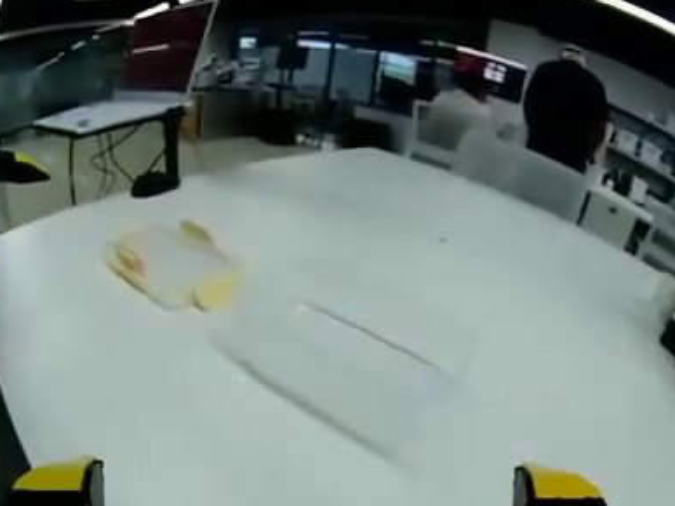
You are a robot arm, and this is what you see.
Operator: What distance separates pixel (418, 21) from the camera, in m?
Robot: roughly 3.92 meters
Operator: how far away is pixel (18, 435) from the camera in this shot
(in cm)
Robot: roughly 16 centimeters
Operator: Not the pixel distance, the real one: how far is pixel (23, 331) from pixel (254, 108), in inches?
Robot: roughly 206 inches
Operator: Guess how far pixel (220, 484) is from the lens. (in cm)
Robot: roughly 18 centimeters
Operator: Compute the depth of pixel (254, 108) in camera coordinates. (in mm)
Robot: roughly 4932 millimeters
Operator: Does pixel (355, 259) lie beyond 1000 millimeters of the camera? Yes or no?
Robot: no
